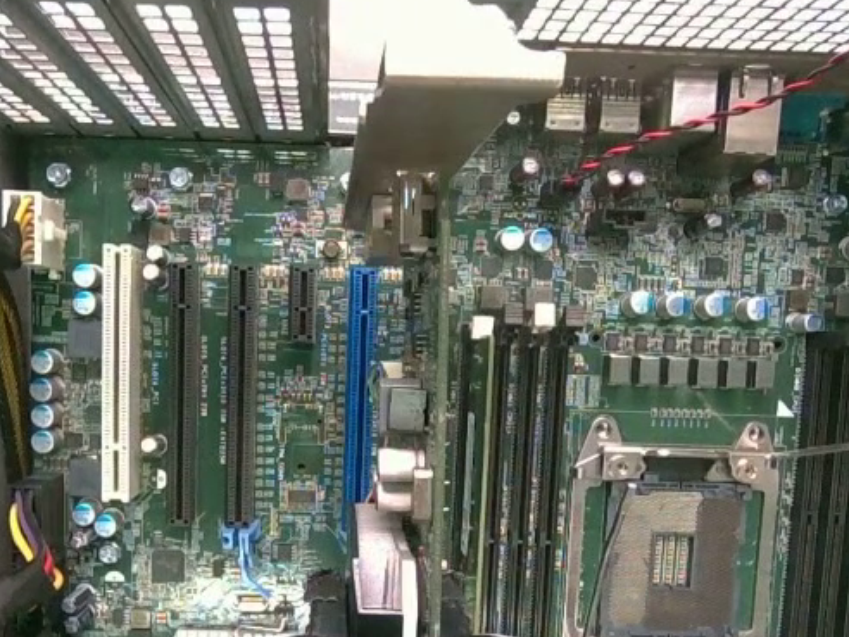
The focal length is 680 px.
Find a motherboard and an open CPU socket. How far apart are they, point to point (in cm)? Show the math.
Motherboard: at (276, 492), depth ~ 24.1 cm
Open CPU socket: at (670, 561), depth ~ 24.6 cm
Gap across the image ~ 14.5 cm
Depth gap = 24.6 - 24.1 = 0.5 cm
Total distance = sqrt(gap across the image**2 + depth gap**2) = sqrt(14.5**2 + 0.5**2) = 14.5 cm
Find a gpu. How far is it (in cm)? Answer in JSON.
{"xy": [380, 587], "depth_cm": 12.3}
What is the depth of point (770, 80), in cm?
20.5
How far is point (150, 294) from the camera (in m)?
0.234
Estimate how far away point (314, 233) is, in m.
0.235
